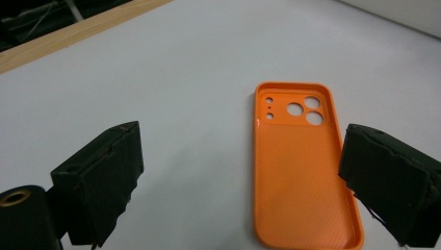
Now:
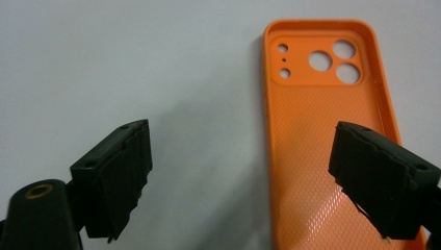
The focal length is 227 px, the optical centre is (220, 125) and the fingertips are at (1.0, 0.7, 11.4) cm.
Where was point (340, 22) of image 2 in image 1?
[309, 85]
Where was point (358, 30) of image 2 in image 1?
[321, 90]
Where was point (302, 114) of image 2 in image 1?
[280, 143]
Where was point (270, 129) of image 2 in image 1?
[256, 151]
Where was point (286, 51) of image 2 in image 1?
[271, 102]
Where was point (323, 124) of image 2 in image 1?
[297, 152]
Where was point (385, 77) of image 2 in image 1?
[338, 120]
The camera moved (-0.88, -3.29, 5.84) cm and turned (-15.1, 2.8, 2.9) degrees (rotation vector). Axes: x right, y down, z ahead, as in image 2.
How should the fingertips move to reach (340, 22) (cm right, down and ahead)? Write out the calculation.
In image 1: (309, 85)
Lens distortion: small
With the camera's turn undone = (309, 85) rotated by (15.1, -2.8, -2.9) degrees = (300, 15)
Shift in x = 300 - 340 = -40 px
Pixels from centre = 300 - 220 = 80 px
Depth = (focal length * move right - pixels from centre * move ahead) / shift = (227 * (-0.88) - 80 * 5.84) / (-40) = (-199.76 - 467.2) / (-40) = -666.96 / (-40) = 16.7 cm
Right of the camera = (x - centre x) * depth / focal length = (340 - 220) * 16.7 / 227 = 8.8 cm
Down from the camera = (y - centre y) * depth / focal length = (22 - 125) * 16.7 / 227 = -7.6 cm
Offset = (right, down, depth) - fingertips = (8.8, -7.6, 16.7) - (1.0, 0.7, 11.4) = (7.8, -8.3, 5.3) cm
If I closed now, would that point be between the fingertips? no
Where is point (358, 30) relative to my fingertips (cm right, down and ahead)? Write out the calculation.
In image 1: (321, 90)
Lens distortion: small
With the camera's turn undone = (321, 90) rotated by (15.1, -2.8, -2.9) degrees = (312, 21)
Shift in x = 312 - 358 = -46 px
Pixels from centre = 312 - 220 = 92 px
Depth = (focal length * move right - pixels from centre * move ahead) / shift = (227 * (-0.88) - 92 * 5.84) / (-46) = (-199.76 - 537.28) / (-46) = -737.04 / (-46) = 16.0 cm
Right of the camera = (x - centre x) * depth / focal length = (358 - 220) * 16.0 / 227 = 9.7 cm
Down from the camera = (y - centre y) * depth / focal length = (30 - 125) * 16.0 / 227 = -6.7 cm
Offset = (right, down, depth) - fingertips = (9.7, -6.7, 16.0) - (1.0, 0.7, 11.4) = (8.7, -7.4, 4.6) cm
If I closed now, would that point be between the fingertips? no
